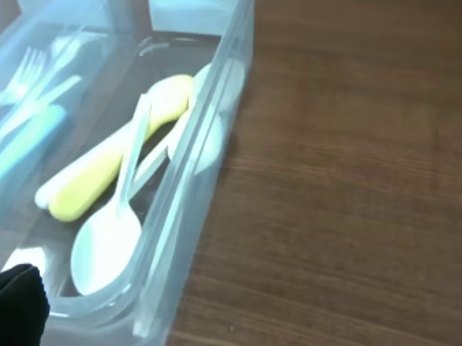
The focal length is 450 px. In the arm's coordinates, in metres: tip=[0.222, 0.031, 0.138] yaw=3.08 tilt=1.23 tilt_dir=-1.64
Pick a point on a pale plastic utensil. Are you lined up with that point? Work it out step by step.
Pale plastic utensil: at (104, 245)
Where the gripper would land if it went straight down: below the image
Offset right in the image ≈ -0.092 m
Offset up in the image ≈ 0.093 m
Image right, in the arm's axes = (cos(yaw), sin(yaw)) = (cos(3.08), sin(3.08)) = (-0.998, 0.062)
Image up, in the arm's axes = (-sin(yaw), cos(yaw)) = (-0.062, -0.998)
Move = offset right × image right + offset up × image up = -0.092 × (-0.998, 0.062) + 0.093 × (-0.062, -0.998) = (0.086, -0.099) m
New position = tip + move = (0.222, 0.031) + (0.086, -0.099) = (0.308, -0.068) m
Distance to move = √(0.086² + (-0.099)²) = 0.131 m
Lined up (within 0.02 m)? 0.131 ≥ 0.02, so no
